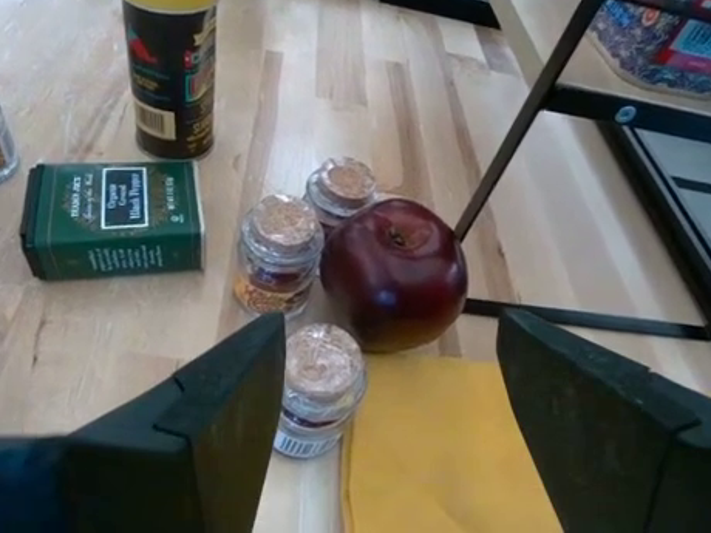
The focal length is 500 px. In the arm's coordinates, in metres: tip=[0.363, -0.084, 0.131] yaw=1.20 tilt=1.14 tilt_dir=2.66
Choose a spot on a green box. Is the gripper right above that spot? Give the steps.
Green box: at (112, 220)
Going straight down, the gripper lands at: (294, 519)
Error right in the picture ≈ -0.103 m
Error up in the picture ≈ 0.116 m
Picture right, in the arm's axes = (cos(yaw), sin(yaw)) = (cos(1.20), sin(1.20)) = (0.362, 0.932)
Picture up, in the arm's axes = (-sin(yaw), cos(yaw)) = (-0.932, 0.362)
Move = error right * picture right + error up * picture up = -0.103 * (0.362, 0.932) + 0.116 * (-0.932, 0.362) = (-0.145, -0.054) m
Target = tip + move = (0.363, -0.084) + (-0.145, -0.054) = (0.218, -0.138) m
Distance to move = sqrt((-0.145)^2 + (-0.054)^2) = 0.155 m
Lined up (within 0.02 m)? 0.155 >= 0.02, so no
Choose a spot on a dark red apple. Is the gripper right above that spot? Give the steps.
Dark red apple: at (393, 275)
Going straight down, the gripper lands at: (294, 519)
Error right in the picture ≈ 0.026 m
Error up in the picture ≈ 0.078 m
Picture right, in the arm's axes = (cos(yaw), sin(yaw)) = (cos(1.20), sin(1.20)) = (0.362, 0.932)
Picture up, in the arm's axes = (-sin(yaw), cos(yaw)) = (-0.932, 0.362)
Move = error right * picture right + error up * picture up = 0.026 * (0.362, 0.932) + 0.078 * (-0.932, 0.362) = (-0.063, 0.052) m
Target = tip + move = (0.363, -0.084) + (-0.063, 0.052) = (0.300, -0.032) m
Distance to move = sqrt((-0.063)^2 + 0.052^2) = 0.082 m
Lined up (within 0.02 m)? 0.082 >= 0.02, so no
